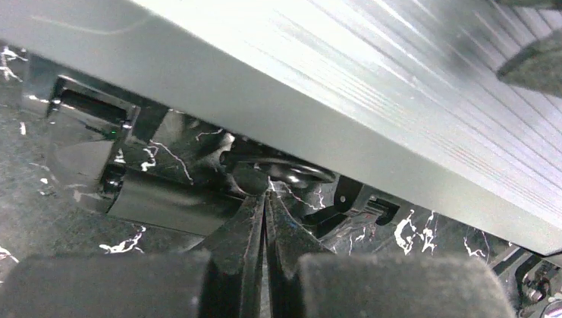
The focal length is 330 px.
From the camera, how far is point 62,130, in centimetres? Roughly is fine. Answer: Somewhere near 9 cm.
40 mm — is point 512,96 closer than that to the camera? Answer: Nope
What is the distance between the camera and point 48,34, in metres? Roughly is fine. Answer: 0.04 m from the camera.
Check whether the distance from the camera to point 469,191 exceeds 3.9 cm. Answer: Yep
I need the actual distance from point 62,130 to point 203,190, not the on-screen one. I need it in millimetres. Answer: ~62 mm
